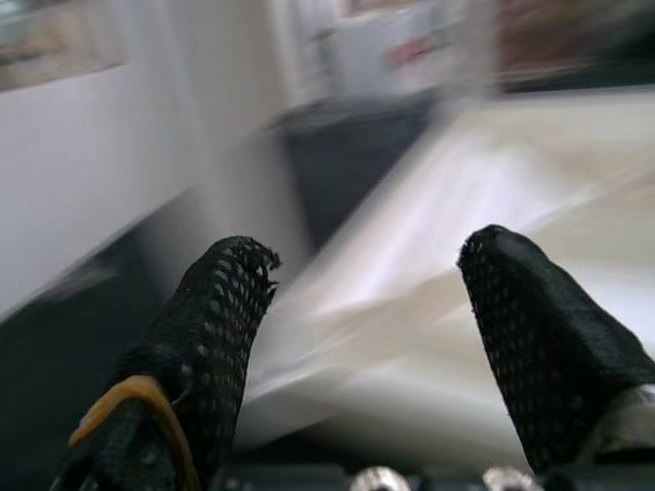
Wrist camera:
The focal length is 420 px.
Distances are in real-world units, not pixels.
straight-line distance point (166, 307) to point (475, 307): 6.4 cm
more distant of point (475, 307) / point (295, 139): Point (295, 139)
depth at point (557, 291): 6.8 cm
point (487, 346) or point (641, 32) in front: Point (487, 346)
